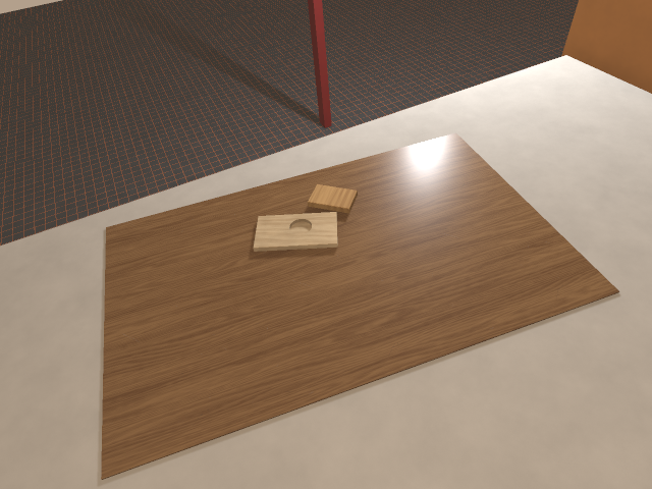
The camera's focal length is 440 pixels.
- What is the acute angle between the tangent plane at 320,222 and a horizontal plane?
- Approx. 0°.
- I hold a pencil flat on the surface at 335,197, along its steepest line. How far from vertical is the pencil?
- Approx. 90°.
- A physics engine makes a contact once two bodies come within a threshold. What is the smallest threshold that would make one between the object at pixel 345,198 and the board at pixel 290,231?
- Approx. 0.8 cm.
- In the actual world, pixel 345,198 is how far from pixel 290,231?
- Approx. 11.3 cm.
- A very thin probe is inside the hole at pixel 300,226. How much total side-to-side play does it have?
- Approx. 3.6 cm.
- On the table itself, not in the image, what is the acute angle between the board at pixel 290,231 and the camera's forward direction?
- Approx. 85°.
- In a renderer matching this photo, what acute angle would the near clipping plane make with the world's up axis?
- Approx. 46°.
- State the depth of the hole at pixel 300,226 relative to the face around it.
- Approx. 0.6 cm.
